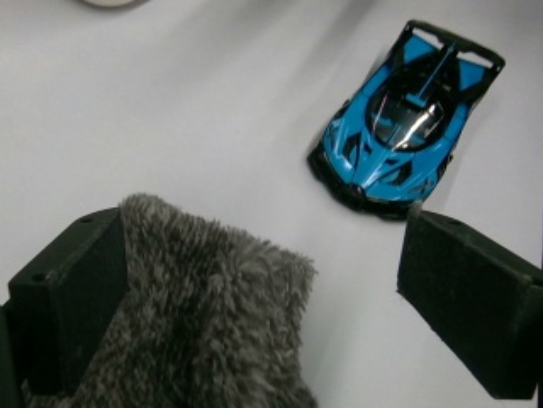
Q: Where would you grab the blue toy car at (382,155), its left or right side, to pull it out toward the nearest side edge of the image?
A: right
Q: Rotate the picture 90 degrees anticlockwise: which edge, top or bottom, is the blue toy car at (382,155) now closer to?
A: top
